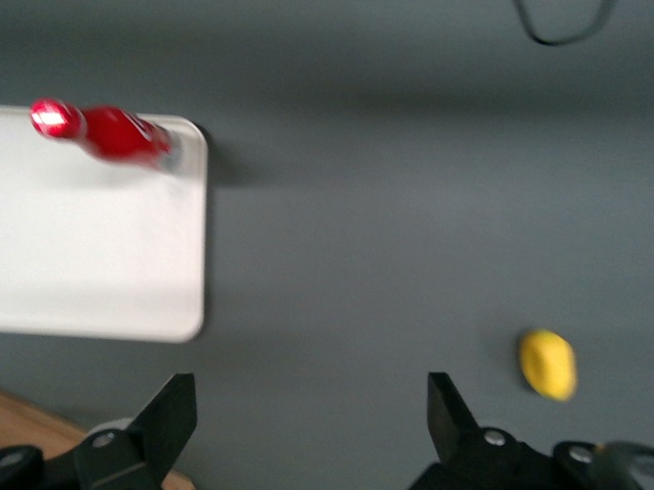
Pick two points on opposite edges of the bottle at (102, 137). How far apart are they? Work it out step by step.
True size ≈ 4.8 cm
Edges: (95, 156), (115, 107)
Size in pixels = √((115 - 95)² + (156 - 107)²) = 53 px
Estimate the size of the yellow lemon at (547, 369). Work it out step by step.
True size ≈ 8.1 cm
Edges: (545, 330), (550, 397)
Size in pixels = √((550 - 545)² + (397 - 330)²) = 67 px
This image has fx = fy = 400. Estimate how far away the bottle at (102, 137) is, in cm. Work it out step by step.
Distance from the camera = focal length × true size / size in pixels = 400 × 4.8 / 53 = 36.2 cm
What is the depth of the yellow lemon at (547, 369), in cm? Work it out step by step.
Distance from the camera = focal length × true size / size in pixels = 400 × 8.1 / 67 = 48.4 cm
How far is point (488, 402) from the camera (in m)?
0.520
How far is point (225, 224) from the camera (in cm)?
48.6
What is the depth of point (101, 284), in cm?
48.6
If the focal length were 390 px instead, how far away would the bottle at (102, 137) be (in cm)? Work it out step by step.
Distance from the camera = focal length × true size / size in pixels = 390 × 4.8 / 53 = 35.3 cm
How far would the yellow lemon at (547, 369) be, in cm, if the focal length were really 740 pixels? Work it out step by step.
Distance from the camera = focal length × true size / size in pixels = 740 × 8.1 / 67 = 89.5 cm
